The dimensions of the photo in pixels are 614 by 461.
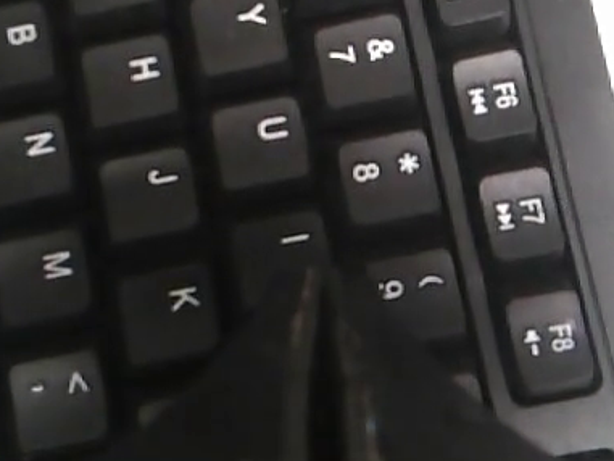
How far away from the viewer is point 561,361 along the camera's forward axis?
0.124m

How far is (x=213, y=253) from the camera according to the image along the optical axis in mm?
127

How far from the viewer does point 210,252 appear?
0.127m

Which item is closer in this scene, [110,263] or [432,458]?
[432,458]

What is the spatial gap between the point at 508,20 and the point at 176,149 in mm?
57

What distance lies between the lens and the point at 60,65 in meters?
0.128

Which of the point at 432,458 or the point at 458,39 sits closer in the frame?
the point at 432,458

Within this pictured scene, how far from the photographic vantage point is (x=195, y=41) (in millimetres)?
126

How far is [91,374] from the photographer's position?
0.415 feet

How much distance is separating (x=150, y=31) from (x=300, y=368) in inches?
2.65

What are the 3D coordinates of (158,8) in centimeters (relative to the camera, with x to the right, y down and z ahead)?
(-2.4, -3.6, 12.7)

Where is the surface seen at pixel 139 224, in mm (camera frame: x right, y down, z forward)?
(-26, -1, 126)

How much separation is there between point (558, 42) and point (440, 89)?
20mm

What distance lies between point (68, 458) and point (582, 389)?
79 mm

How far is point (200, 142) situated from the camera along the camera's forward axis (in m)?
0.127

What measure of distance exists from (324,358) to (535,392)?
39 mm

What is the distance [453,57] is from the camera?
12.4cm

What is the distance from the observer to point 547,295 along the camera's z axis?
0.123 m

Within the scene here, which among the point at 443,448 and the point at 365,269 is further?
the point at 365,269

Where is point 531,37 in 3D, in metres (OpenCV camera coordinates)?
(0.036, -0.031, 0.125)

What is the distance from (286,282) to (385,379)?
0.029 meters
